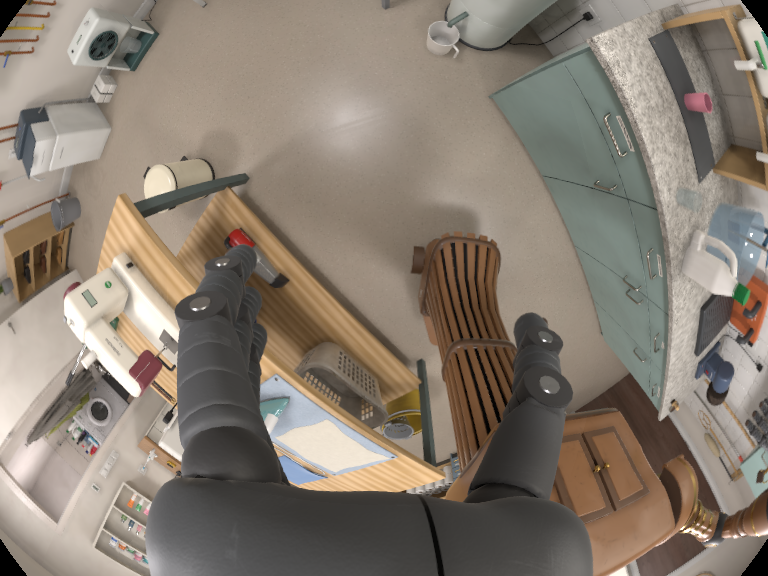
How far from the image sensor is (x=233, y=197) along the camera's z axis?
114.7 cm

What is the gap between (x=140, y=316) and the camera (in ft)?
2.07

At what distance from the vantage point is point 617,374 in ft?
6.35

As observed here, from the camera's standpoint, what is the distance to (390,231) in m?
1.44

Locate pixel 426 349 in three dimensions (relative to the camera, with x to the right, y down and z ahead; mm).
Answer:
(282, 408, 1789)

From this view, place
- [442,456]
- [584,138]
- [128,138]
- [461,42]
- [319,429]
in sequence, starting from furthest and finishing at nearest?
[442,456], [128,138], [461,42], [319,429], [584,138]

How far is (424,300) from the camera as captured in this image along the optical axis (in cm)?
130.3

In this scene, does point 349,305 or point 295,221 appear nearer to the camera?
point 295,221

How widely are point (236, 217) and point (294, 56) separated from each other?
2.928ft

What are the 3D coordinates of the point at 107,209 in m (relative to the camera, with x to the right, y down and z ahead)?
(-2.220, -0.630, 1.354)

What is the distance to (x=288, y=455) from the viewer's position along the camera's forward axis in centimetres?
102.0

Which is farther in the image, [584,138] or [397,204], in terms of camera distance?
[397,204]

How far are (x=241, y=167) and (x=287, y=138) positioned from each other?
1.029 feet

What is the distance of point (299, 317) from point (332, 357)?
0.28 m

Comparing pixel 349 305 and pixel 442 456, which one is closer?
pixel 349 305

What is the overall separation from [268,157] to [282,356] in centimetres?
115.5

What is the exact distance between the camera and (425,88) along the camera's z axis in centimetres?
108.6

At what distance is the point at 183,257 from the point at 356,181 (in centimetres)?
108.1

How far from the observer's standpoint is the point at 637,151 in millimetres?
439

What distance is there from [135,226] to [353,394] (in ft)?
5.02

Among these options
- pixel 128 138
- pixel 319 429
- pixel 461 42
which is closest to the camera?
pixel 319 429

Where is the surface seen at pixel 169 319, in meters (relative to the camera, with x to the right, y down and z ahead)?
(-0.635, 0.093, 0.643)

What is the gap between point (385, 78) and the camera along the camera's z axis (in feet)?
3.51
